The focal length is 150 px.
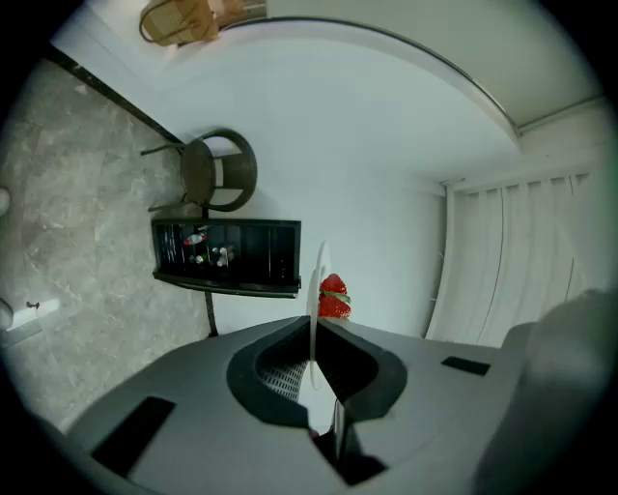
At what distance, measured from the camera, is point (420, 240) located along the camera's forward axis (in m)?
1.387

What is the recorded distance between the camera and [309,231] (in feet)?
4.446

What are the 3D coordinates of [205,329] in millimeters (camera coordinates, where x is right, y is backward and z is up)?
(-1183, -1320, -940)

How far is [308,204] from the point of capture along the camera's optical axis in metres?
1.310

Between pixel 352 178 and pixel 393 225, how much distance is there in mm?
628

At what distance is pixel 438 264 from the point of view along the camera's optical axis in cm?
143.0

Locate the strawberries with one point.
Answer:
(333, 297)

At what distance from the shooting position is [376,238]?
1.375 m

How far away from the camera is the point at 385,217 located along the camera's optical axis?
134.6cm

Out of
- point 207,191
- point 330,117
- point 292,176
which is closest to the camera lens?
point 330,117

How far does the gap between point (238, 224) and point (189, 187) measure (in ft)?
1.345

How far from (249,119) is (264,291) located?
1.047 meters

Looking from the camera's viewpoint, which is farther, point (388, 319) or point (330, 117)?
point (388, 319)

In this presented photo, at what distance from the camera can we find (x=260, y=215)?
1.304 m

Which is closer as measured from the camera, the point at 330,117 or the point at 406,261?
the point at 330,117

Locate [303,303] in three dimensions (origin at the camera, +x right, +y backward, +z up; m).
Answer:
(-0.057, -1.412, -0.570)

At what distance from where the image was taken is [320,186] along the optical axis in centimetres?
128.8

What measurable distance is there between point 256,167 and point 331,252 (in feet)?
3.241
